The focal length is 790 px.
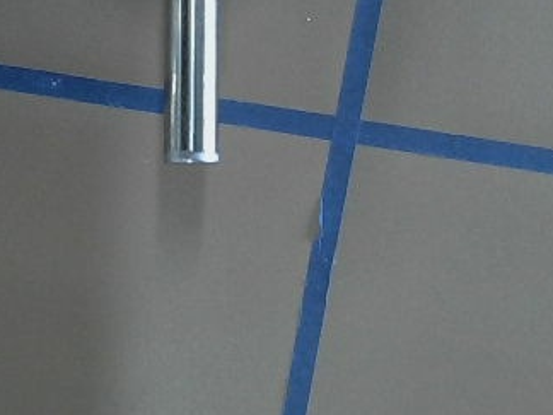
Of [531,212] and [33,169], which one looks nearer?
[33,169]

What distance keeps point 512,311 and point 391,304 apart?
49 millimetres

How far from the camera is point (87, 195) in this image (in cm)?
31.3

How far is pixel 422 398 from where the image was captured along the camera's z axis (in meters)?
0.337

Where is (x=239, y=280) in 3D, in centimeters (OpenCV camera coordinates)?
(-1.5, 3.0, 32.4)

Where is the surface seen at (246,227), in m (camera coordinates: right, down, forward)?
(-0.012, 0.008, 0.321)

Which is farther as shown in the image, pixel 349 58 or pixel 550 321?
pixel 550 321

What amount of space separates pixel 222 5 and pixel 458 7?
92mm

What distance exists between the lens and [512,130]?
32.5cm

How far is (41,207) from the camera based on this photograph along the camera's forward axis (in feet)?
1.024

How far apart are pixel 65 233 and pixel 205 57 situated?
0.102m

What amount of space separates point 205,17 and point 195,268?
10.8 centimetres

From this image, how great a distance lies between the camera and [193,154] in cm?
25.8

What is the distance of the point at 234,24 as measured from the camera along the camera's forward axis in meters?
0.310

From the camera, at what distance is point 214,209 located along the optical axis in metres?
0.319

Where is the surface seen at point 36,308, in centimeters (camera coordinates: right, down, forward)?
(-9.8, 4.2, 31.7)

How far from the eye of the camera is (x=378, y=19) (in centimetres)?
31.4

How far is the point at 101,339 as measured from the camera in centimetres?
32.2

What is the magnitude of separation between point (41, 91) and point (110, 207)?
5.4cm
